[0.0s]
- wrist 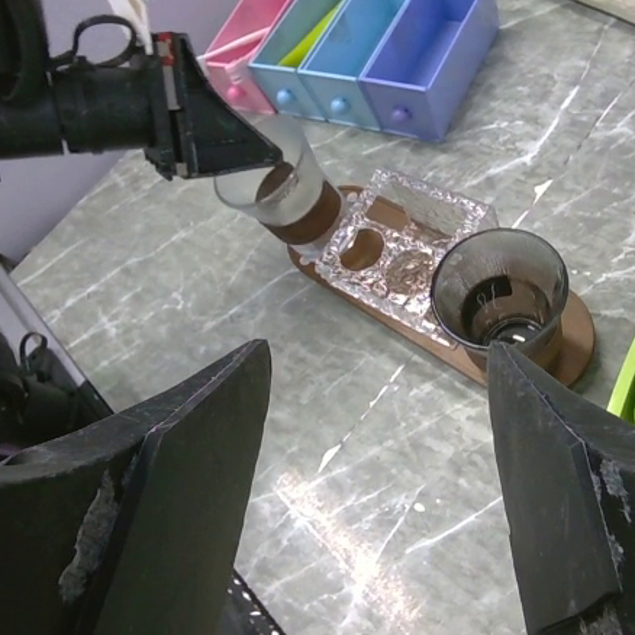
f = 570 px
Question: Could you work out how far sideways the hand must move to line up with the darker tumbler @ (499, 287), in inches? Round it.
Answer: Right: 3 inches

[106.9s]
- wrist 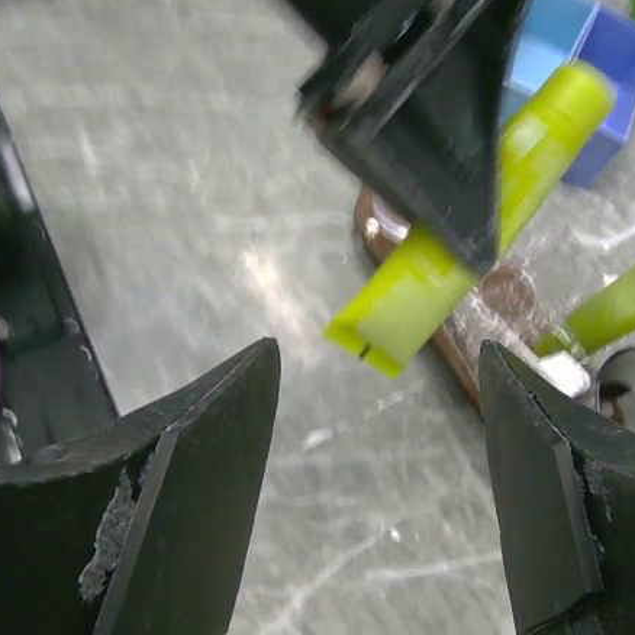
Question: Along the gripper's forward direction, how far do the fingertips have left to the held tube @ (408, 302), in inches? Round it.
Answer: Approximately 2 inches

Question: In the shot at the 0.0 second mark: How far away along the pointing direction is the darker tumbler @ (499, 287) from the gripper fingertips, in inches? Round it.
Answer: Approximately 7 inches

